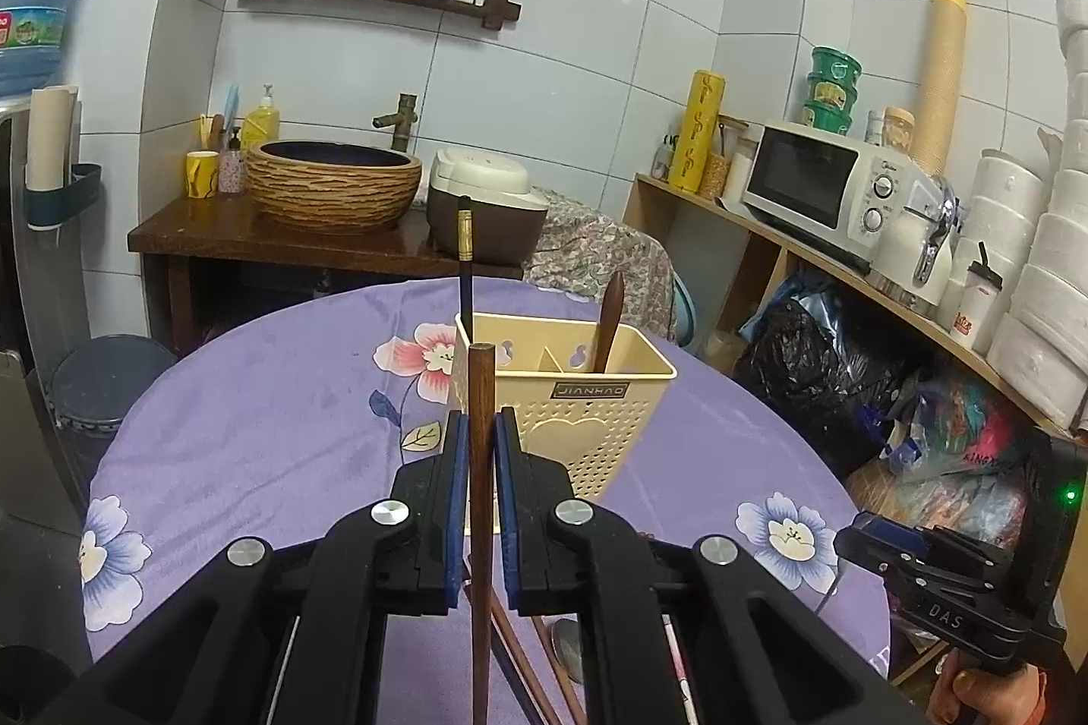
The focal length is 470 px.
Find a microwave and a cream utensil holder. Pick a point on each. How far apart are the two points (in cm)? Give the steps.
Microwave: pixel (832, 190), depth ≈ 78.7 cm
Cream utensil holder: pixel (579, 420), depth ≈ 28.7 cm
Offset in the image plane ≈ 77.4 cm
Depth offset = 78.7 - 28.7 = 50.0 cm
Total distance = √(offset in the image plane² + depth offset²) = √(77.4² + 50.0²) = 92.1 cm
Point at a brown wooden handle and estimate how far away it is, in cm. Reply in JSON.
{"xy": [613, 300], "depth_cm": 32.7}
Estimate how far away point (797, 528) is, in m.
0.360
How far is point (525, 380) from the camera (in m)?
0.260
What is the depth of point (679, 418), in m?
0.514
